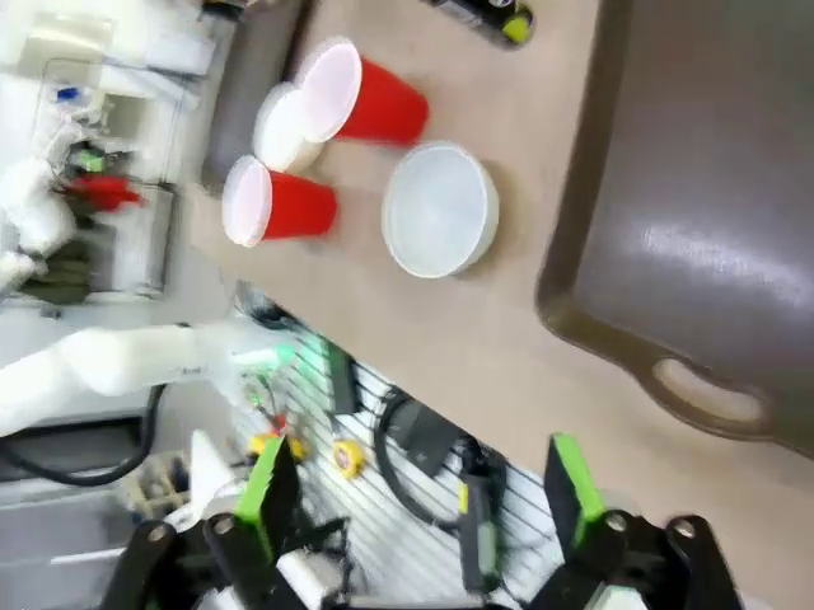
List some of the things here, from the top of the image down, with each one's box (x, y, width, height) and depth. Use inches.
1. brown tray: [537, 0, 277, 456], 11.0 in
2. red cup: [298, 38, 131, 108], 14.4 in
3. white bowl: [253, 83, 70, 91], 21.7 in
4. white bowl: [383, 142, 117, 136], 16.7 in
5. red cup: [223, 156, 115, 92], 18.4 in
6. yellow tape measure: [248, 433, 61, 30], 33.7 in
7. yellow tape measure: [333, 440, 33, 39], 29.2 in

